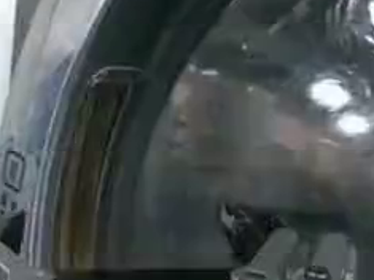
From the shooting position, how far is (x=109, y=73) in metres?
0.302

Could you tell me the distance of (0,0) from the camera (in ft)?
5.747

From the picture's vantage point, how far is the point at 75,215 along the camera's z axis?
31.6 centimetres

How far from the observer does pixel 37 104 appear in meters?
0.305

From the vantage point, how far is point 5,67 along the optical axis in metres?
1.735
